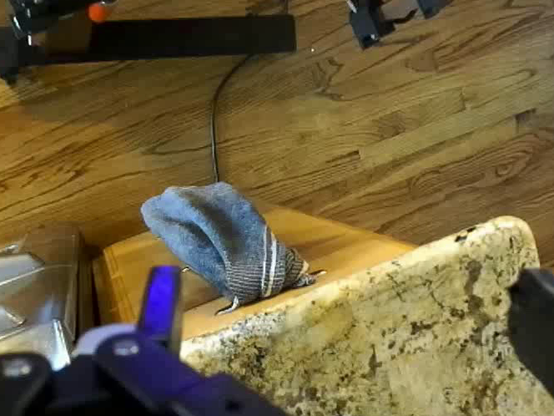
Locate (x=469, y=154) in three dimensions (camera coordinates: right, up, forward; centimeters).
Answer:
(51.2, 14.0, 169.0)

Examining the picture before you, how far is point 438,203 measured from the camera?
1676 millimetres

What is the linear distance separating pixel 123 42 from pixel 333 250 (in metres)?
0.83

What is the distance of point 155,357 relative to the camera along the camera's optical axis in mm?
112

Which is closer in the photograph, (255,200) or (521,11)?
(255,200)

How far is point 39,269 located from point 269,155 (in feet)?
2.53

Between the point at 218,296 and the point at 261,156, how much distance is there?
32.49 inches

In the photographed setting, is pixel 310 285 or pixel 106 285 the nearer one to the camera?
pixel 310 285

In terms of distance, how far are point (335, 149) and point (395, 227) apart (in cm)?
26.9

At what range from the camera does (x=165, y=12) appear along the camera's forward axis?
1.39m

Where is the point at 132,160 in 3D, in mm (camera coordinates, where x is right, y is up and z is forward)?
(-339, 110, 1417)

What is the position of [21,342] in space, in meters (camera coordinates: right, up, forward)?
(-0.221, -0.116, 0.509)

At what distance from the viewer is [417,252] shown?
1.899ft

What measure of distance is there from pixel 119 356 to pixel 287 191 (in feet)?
4.68

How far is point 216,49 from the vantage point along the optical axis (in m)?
1.41

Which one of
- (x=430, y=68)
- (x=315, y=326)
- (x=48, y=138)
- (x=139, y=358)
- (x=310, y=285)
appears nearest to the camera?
(x=139, y=358)

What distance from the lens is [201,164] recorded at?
4.804 ft

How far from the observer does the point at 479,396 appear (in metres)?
0.60

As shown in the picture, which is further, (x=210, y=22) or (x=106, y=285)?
(x=210, y=22)

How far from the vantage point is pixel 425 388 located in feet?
1.91

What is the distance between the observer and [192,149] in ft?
4.77

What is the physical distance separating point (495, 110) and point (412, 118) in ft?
0.82

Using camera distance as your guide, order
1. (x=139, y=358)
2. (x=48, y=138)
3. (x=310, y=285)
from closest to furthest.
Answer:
(x=139, y=358), (x=310, y=285), (x=48, y=138)
